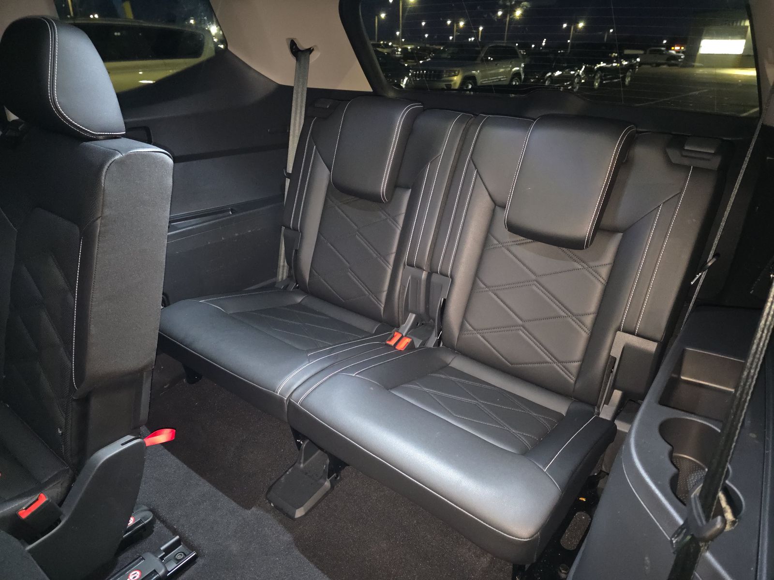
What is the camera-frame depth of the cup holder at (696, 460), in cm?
76.2
